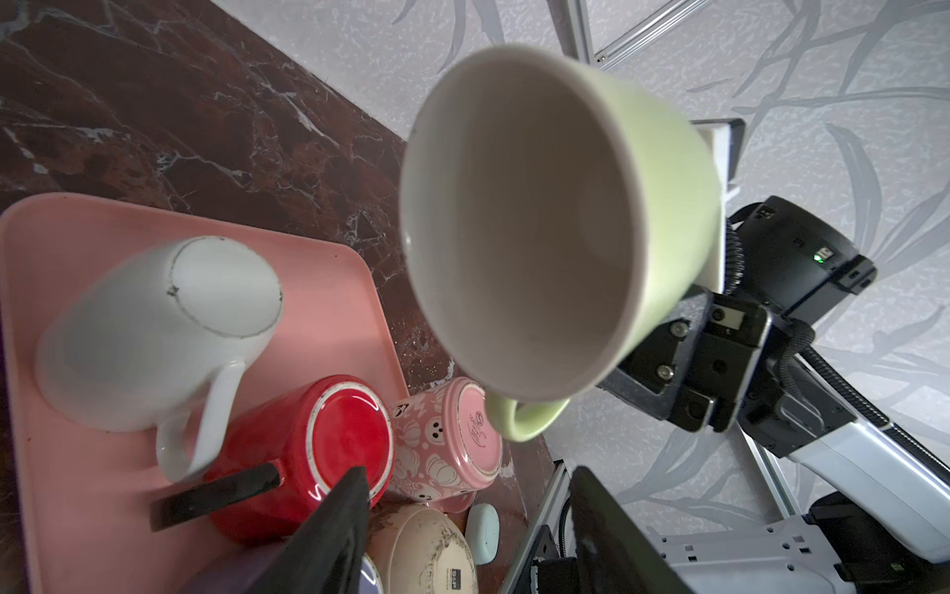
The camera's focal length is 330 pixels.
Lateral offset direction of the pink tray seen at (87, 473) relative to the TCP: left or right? Left, I think.
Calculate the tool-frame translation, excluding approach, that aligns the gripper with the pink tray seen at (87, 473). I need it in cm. The sideways and vertical offset from the gripper's axis to the pink tray seen at (87, 473) is 19.6 centimetres left and 6.4 centimetres down.
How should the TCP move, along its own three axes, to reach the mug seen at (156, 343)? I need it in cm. That's 13.8 centimetres left, 0.5 centimetres up and 6.3 centimetres forward.
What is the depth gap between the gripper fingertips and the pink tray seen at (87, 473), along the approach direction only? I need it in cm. The pink tray seen at (87, 473): 5.5 centimetres.
